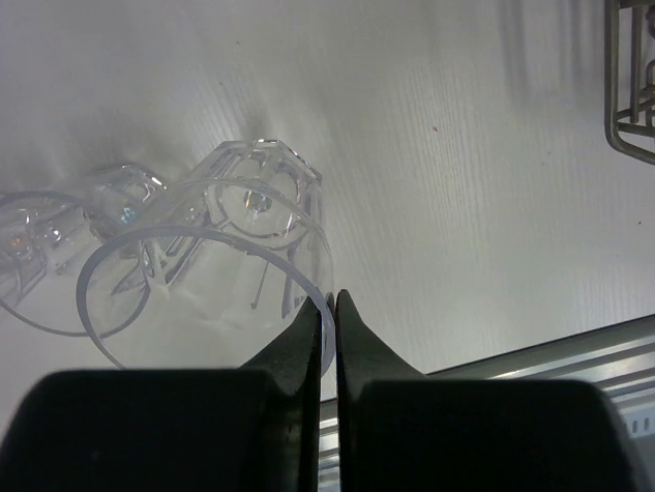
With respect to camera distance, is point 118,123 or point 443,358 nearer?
point 118,123

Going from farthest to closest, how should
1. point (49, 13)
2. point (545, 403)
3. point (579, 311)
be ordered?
point (579, 311), point (49, 13), point (545, 403)

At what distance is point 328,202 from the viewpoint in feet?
0.946

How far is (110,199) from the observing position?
242 millimetres

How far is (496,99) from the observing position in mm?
263

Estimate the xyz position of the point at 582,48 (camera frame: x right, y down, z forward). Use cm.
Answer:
(16.0, -12.4, 25.1)

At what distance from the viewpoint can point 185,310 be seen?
0.555ft

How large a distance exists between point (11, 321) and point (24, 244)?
6.07 inches

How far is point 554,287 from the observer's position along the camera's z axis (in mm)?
324

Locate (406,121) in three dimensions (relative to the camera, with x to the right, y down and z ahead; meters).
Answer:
(0.052, -0.082, 0.267)

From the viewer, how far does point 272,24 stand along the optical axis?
24.1cm

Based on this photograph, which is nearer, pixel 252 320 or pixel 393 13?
pixel 252 320

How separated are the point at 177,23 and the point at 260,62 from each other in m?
0.052

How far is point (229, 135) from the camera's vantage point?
10.52 inches

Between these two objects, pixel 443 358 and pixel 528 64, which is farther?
pixel 443 358

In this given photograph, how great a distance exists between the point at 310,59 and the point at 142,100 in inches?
4.33

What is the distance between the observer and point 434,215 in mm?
295

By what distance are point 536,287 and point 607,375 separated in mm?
129

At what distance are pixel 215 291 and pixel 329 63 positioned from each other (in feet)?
0.529

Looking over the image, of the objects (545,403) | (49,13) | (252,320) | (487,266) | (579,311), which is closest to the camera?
(545,403)

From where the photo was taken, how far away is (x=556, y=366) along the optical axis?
1.168 feet

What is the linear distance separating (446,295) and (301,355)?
0.257m

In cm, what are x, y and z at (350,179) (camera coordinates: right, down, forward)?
(1.6, -4.6, 28.2)
